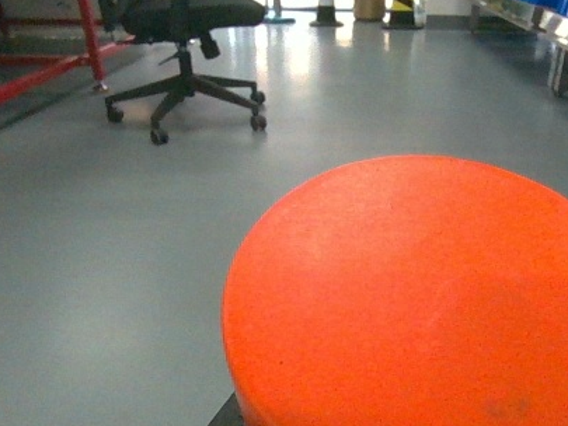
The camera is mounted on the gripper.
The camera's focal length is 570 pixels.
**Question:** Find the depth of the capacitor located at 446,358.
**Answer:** 5.7 cm from the camera.

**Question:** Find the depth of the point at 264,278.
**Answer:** 6.3 cm from the camera.

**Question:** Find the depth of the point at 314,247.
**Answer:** 6.4 cm from the camera.

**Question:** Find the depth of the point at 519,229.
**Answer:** 6.3 cm from the camera.

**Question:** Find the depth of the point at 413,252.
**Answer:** 6.2 cm from the camera.

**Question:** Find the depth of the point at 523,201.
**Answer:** 6.5 cm from the camera.

